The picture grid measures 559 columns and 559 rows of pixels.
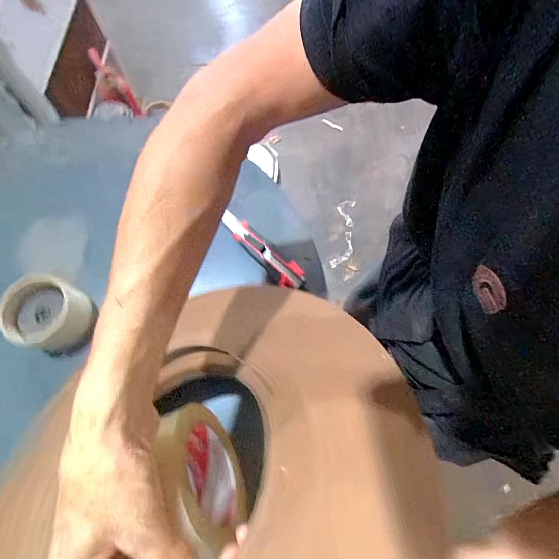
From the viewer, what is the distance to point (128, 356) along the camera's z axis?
19.1 cm

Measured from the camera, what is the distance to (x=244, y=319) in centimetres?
35.7

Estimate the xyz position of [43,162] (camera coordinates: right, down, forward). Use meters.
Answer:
(-0.383, -0.190, 0.524)

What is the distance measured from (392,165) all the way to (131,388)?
1.826 metres

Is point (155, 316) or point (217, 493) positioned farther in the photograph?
point (217, 493)

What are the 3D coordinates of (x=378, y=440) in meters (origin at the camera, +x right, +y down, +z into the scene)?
(0.070, 0.114, 0.230)

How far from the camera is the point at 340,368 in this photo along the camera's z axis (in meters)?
0.287

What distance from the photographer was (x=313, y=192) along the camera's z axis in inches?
67.38

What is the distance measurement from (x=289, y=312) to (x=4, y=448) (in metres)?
0.473

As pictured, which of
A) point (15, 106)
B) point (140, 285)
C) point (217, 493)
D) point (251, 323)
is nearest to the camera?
point (140, 285)

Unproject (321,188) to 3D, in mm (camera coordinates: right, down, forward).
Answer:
(222, -482, 1705)

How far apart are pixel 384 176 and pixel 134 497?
1861mm

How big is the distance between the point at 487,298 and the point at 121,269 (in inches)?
9.50

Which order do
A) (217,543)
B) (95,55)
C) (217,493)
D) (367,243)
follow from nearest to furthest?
1. (217,543)
2. (217,493)
3. (95,55)
4. (367,243)

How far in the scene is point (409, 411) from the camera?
236 mm

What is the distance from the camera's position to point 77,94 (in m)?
1.327

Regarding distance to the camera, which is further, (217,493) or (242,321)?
(242,321)

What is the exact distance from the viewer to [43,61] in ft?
3.689

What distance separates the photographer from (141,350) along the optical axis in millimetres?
196

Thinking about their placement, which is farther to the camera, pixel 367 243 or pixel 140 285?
pixel 367 243

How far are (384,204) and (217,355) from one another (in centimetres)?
153.2

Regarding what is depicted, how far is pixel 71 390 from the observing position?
35.6 centimetres

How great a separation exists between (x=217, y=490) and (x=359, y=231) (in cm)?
146.6
